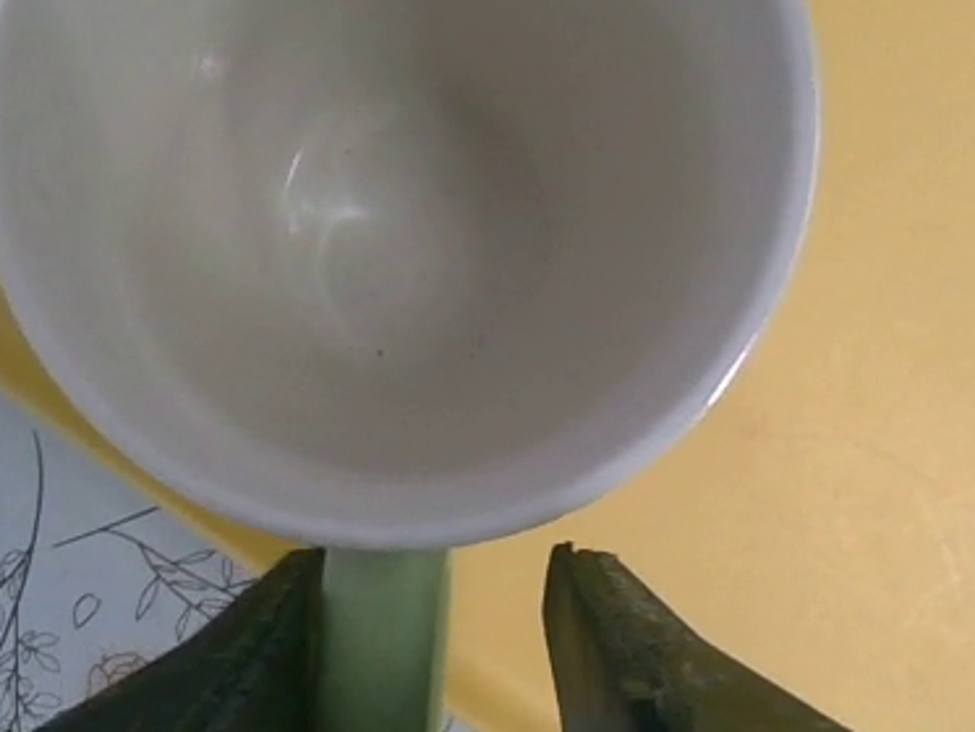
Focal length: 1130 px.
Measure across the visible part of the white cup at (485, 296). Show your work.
Actual size ≈ 6.6 cm
Edges: (6, 296), (777, 296)
Size in the image = 777 - 6 = 771 px
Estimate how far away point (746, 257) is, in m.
0.101
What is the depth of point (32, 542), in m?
0.212
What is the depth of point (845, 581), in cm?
21.1
